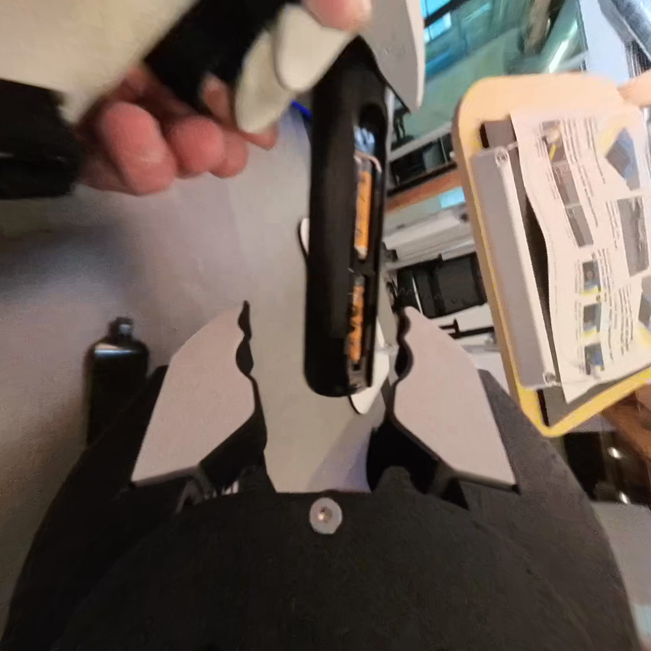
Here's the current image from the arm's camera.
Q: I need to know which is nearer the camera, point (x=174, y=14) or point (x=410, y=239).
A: point (x=174, y=14)
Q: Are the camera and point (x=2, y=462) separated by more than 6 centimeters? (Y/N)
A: Y
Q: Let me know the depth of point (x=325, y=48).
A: around 8 centimeters
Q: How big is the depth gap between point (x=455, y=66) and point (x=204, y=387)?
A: around 412 centimeters
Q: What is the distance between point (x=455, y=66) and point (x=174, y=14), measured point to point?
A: around 603 centimeters
